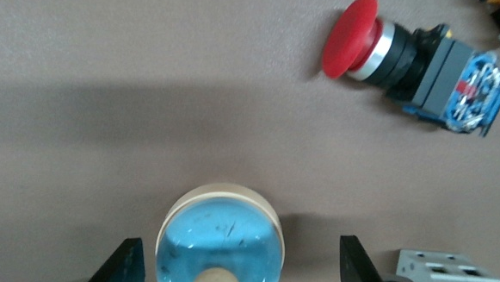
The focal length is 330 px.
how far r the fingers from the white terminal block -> Roughly 9.8 centimetres.
